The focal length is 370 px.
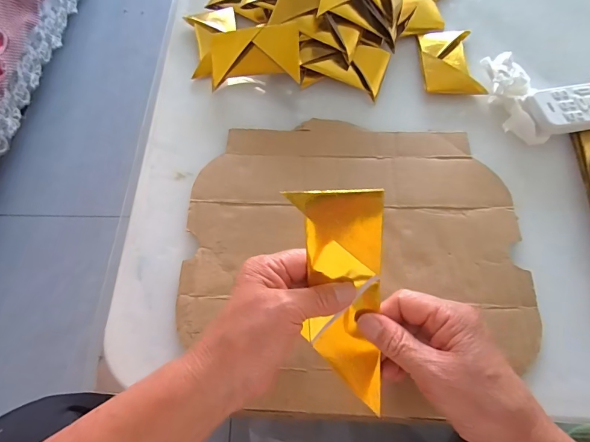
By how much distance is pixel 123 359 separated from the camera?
0.309 metres

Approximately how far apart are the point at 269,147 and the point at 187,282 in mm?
164

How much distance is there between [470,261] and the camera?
348 millimetres

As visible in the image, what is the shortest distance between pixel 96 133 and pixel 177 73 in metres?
0.685

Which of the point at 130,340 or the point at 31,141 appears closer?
the point at 130,340

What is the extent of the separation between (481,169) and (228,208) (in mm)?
262

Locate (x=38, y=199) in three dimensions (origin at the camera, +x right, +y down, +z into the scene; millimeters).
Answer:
(-619, -51, 853)

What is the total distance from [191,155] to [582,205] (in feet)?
1.268

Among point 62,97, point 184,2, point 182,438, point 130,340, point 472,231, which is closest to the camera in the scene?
point 182,438

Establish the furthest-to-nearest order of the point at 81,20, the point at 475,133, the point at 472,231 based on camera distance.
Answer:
1. the point at 81,20
2. the point at 475,133
3. the point at 472,231

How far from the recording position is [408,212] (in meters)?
0.365

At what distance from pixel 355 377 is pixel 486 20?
476 millimetres

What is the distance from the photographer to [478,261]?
13.65 inches

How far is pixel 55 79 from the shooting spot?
3.171 ft

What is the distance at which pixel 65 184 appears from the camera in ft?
2.975

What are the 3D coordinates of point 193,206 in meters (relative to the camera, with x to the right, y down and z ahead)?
(-0.102, -0.014, 0.363)

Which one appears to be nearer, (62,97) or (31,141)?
(31,141)

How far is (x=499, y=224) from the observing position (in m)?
0.362

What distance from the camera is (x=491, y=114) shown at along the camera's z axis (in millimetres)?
416

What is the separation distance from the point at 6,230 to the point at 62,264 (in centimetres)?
13.2

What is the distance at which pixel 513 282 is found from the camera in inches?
13.31

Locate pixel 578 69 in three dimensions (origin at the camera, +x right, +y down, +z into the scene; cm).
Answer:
(33.1, -17.8, 44.9)

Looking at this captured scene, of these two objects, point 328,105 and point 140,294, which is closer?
point 140,294
